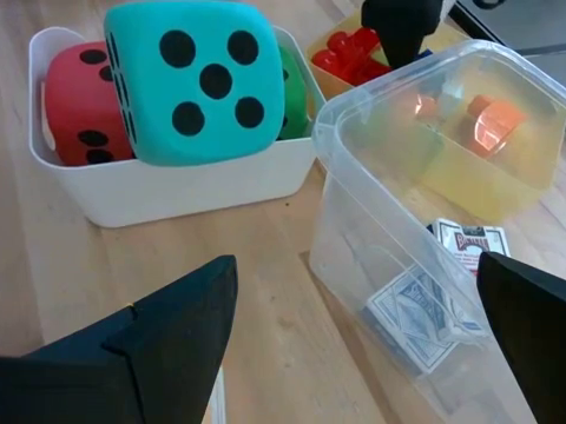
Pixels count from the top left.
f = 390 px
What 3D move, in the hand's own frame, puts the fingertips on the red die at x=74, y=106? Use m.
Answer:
left: 0.17 metres / up: 0.03 metres / forward: 0.15 metres
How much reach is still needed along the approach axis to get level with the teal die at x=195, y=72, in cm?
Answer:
~10 centimetres
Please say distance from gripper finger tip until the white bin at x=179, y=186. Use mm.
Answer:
~199 millimetres
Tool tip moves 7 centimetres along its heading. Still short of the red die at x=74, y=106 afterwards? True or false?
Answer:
true
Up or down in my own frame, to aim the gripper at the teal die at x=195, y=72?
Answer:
up
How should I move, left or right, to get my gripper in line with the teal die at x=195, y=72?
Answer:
left
